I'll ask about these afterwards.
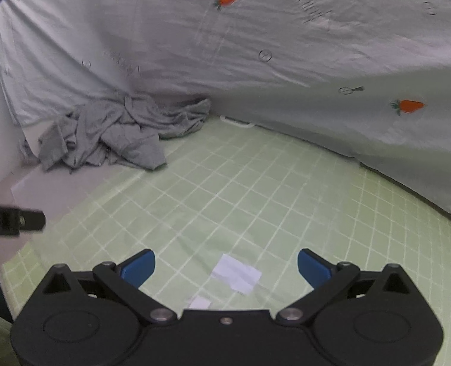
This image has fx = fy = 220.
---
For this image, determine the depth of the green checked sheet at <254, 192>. 39.0 cm
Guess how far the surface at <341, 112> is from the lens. 42.0 cm
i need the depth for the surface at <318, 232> 32.7 cm
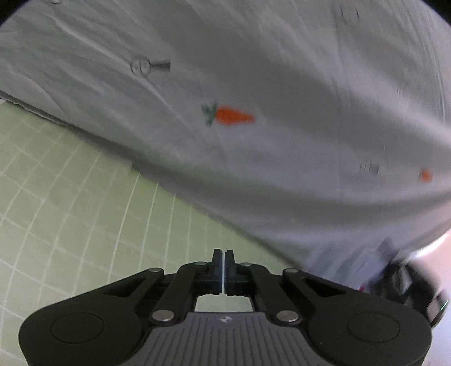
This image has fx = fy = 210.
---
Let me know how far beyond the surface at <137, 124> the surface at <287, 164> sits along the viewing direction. 5.3 cm
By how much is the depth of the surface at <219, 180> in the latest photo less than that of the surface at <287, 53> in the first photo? 9.5 cm
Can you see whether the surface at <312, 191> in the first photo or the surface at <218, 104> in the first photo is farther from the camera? the surface at <218, 104> in the first photo
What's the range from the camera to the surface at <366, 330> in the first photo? 4.0 cm
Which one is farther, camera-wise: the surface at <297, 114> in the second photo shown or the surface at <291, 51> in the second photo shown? the surface at <297, 114> in the second photo shown
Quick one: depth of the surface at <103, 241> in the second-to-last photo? 30.6 cm
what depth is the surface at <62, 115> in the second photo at 21.8 cm
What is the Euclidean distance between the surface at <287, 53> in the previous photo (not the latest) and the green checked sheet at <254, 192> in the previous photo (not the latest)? 30.4 cm
